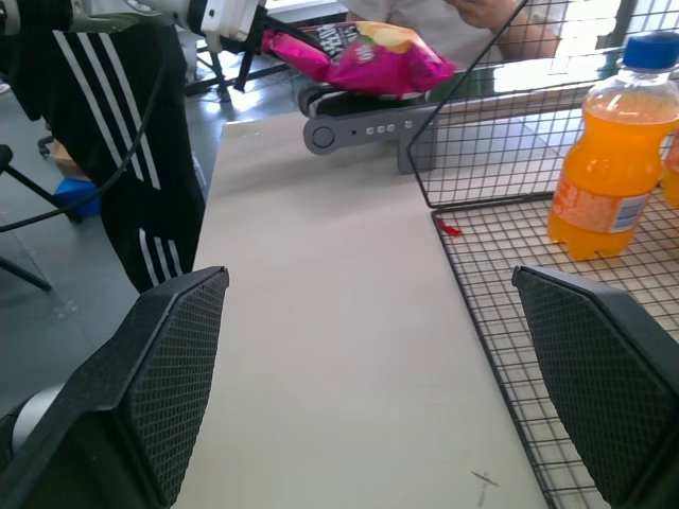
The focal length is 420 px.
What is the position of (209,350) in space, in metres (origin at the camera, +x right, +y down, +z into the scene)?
(-0.025, 0.020, 0.086)

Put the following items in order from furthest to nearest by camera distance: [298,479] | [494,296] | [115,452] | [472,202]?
1. [472,202]
2. [494,296]
3. [298,479]
4. [115,452]

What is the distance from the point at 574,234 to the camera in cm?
32.4

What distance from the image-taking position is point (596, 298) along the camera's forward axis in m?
0.073

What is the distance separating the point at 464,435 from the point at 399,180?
287mm

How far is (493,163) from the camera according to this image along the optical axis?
0.459 metres

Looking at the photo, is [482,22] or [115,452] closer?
[115,452]

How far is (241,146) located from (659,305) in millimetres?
493

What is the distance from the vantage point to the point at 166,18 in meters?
0.414

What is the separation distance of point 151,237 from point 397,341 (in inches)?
26.73

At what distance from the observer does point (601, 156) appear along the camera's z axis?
282 mm

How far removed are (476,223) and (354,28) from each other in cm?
24.6

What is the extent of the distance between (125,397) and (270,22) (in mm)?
435

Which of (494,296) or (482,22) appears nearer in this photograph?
(494,296)

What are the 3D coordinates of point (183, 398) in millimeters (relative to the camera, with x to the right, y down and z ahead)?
(-26, 25, 72)

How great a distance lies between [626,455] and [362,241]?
32.6 cm

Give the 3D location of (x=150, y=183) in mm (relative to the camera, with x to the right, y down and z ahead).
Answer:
(-335, -128, 764)

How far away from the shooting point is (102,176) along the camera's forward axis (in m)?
0.758

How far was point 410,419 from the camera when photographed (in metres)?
0.251

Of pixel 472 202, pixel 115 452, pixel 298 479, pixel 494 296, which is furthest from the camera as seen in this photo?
pixel 472 202

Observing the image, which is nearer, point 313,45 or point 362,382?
point 362,382

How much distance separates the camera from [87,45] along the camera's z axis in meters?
0.603

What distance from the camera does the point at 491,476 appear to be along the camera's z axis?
0.222 meters
